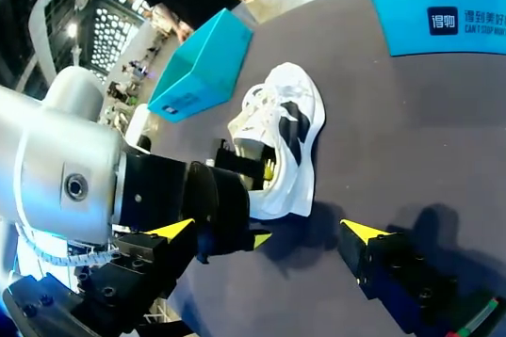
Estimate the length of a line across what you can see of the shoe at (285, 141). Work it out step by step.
Actual size ≈ 12.5 cm
Endpoints: (233, 141), (314, 141)
Size in pixels = 314 - 233 = 81 px
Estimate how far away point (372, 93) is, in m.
0.280
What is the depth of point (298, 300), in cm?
23.6
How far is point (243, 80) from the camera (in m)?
0.521
